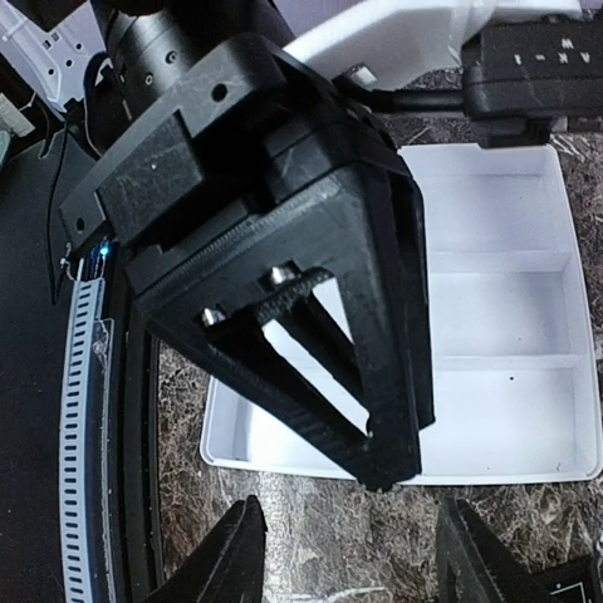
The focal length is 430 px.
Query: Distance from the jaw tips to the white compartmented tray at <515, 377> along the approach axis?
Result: 18.2 centimetres.
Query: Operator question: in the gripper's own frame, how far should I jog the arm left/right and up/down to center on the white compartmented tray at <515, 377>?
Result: Right: 12.1 centimetres; down: 9.0 centimetres.
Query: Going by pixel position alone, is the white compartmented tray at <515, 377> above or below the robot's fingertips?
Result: Above.
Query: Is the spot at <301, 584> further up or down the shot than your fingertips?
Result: Down.
